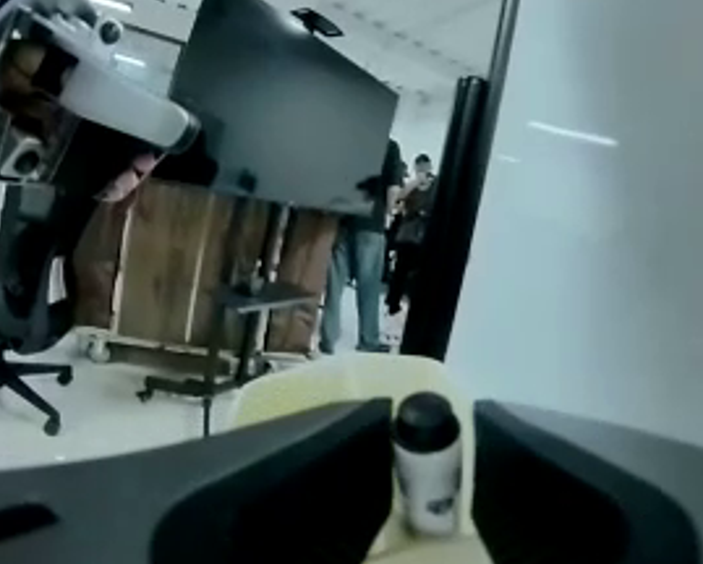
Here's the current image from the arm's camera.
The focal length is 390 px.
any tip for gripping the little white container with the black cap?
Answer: Grip gently and keep it upright
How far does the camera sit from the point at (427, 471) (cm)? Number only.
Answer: 10.1
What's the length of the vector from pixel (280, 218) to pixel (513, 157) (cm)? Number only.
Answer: 179.2
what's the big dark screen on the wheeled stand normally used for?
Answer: It's normally used to show video or presentations to people in the room.
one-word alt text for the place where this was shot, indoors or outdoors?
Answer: Indoors
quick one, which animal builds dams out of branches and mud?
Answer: The beaver
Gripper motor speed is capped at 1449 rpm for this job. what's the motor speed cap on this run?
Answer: The gripper motor speed is capped at 1449 rpm.
